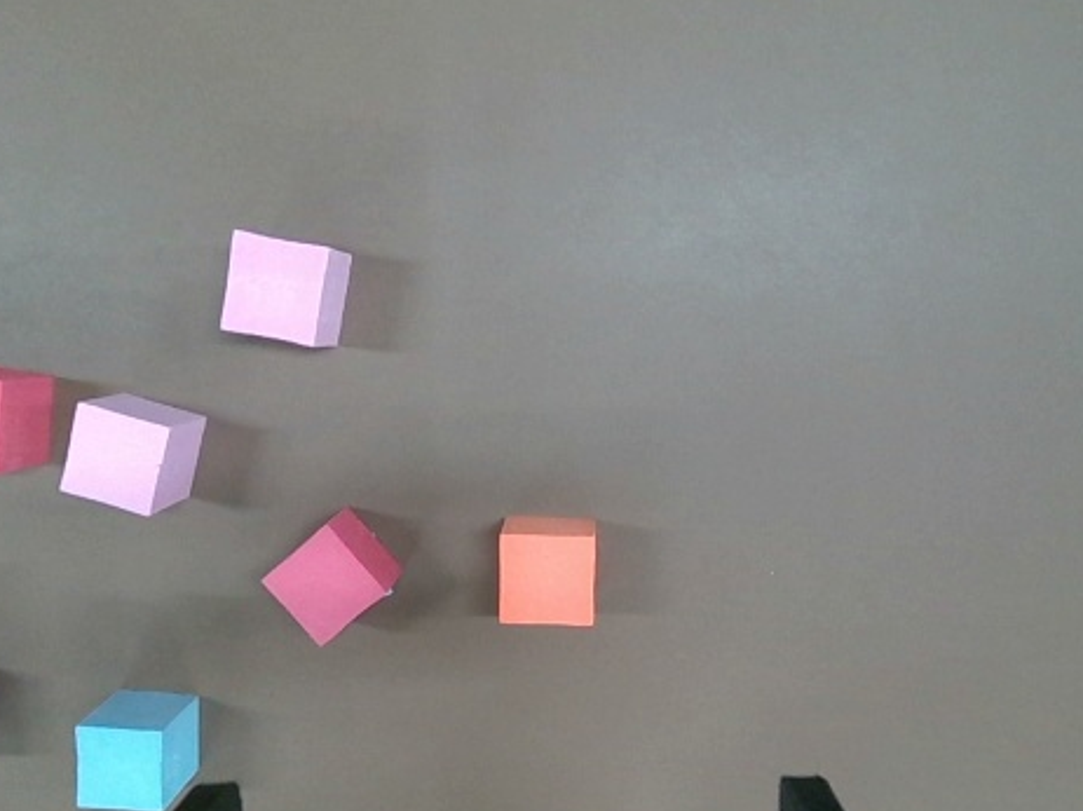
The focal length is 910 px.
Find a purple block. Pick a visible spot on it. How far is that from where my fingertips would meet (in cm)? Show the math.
Where the fingertips would meet: pixel (513, 795), depth ≈ 16.4 cm
Purple block: pixel (132, 448), depth ≈ 56.9 cm
Forward = object depth - fingertip depth = 56.9 - 16.4 = 40.5 cm
Right of the fingertips ≈ -26.7 cm
Down from the fingertips ≈ -7.0 cm
Total distance = √(forward² + right² + down²) = √(40.5² + (-26.7)² + (-7.0)²) = 49.0 cm
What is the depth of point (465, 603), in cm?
64.7
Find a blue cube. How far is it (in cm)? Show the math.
Pixel: (137, 741)
Edges: (78, 751), (198, 751)
Size in pixels = 198 - 78 = 120 px
Actual size ≈ 7.8 cm
Depth = focal length · actual size / size in pixels = 910 · 7.8 / 120 = 59.1 cm
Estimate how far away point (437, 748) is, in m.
0.66
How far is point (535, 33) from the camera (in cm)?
58.8
